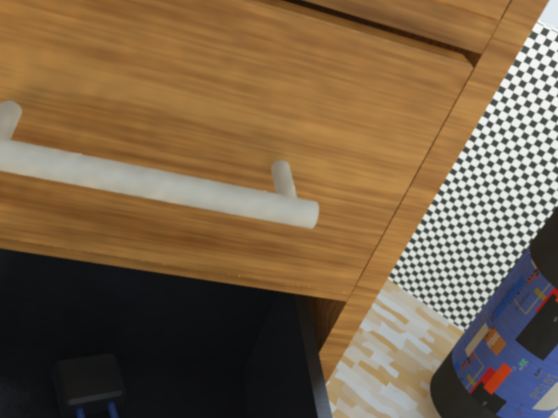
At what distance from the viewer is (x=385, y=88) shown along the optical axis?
0.243m

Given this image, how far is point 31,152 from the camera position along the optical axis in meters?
0.205

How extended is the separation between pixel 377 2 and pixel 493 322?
0.293 metres

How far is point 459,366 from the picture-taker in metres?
0.475

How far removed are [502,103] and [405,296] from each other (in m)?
0.367

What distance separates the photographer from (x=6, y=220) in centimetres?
25.9

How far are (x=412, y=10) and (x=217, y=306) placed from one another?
23.1cm

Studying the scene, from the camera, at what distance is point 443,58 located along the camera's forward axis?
0.238 meters

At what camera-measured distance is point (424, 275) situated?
98.0 cm

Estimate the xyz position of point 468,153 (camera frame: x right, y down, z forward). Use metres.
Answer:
(0.272, -0.080, 0.875)

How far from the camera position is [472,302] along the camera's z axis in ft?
3.112

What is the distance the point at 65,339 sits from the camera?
39.7cm

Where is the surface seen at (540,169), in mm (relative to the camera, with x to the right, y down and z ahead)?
(356, -53, 828)

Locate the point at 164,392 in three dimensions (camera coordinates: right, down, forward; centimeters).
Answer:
(-7.7, 12.3, 40.1)

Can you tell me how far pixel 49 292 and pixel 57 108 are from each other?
17.5cm

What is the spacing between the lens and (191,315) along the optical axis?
0.398m
